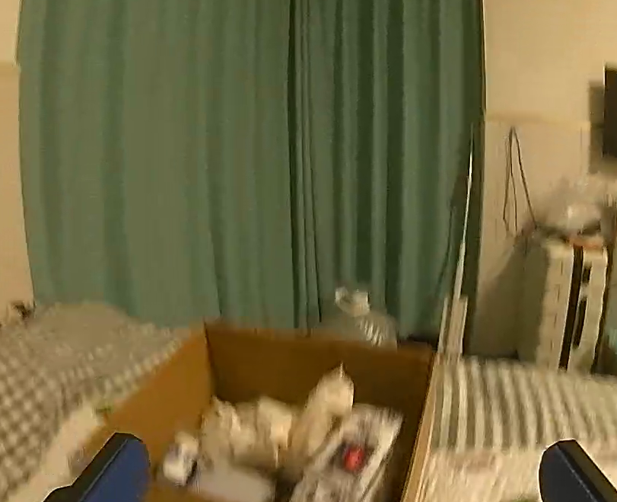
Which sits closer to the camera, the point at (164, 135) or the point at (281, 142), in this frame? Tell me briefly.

The point at (164, 135) sits closer.

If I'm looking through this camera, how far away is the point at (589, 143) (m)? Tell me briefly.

Depth: 1.83 m.

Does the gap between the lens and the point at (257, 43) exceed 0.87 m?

Yes

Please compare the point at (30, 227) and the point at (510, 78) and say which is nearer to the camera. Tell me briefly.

The point at (30, 227) is closest.

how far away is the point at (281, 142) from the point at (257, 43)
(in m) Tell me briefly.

Approximately 0.50 m.

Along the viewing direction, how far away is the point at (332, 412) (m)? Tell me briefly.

Estimated at 0.33 m.

